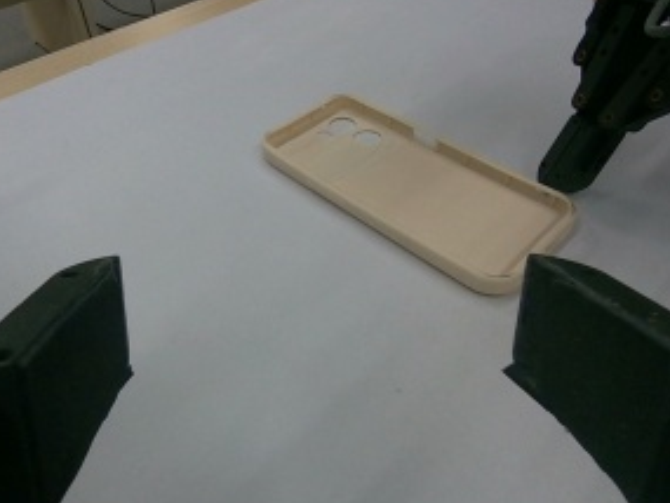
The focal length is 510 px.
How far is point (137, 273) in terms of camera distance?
24.3 cm

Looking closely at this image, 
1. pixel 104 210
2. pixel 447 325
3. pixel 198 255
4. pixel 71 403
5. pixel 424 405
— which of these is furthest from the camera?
pixel 104 210

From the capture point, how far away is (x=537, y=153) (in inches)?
12.72

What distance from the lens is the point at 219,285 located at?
24.0cm

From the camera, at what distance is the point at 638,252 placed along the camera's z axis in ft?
0.881

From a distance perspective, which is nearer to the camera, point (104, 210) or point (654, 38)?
point (654, 38)

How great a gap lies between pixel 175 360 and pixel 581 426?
16.6 cm

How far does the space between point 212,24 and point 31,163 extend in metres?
0.226

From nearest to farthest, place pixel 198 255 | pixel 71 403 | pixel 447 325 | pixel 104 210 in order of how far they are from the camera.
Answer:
pixel 71 403, pixel 447 325, pixel 198 255, pixel 104 210

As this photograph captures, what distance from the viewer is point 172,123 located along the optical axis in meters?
0.338

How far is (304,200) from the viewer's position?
0.941 feet

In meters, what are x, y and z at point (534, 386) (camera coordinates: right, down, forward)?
(0.036, 0.024, 0.096)

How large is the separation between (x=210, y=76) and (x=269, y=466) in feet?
0.991

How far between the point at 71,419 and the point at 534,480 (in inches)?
6.56

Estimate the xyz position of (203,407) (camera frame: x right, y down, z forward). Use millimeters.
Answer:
(-52, 62, 197)

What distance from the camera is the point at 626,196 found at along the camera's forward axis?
29.8 cm

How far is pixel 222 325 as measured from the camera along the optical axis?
0.224 meters

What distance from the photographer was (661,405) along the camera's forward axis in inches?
2.80

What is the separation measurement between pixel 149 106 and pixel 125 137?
1.55 inches

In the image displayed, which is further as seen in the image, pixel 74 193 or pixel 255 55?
pixel 255 55

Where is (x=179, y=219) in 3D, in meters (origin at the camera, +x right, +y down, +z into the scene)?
(-0.085, -0.017, 0.271)

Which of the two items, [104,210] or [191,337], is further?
[104,210]

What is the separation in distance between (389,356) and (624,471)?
142 mm
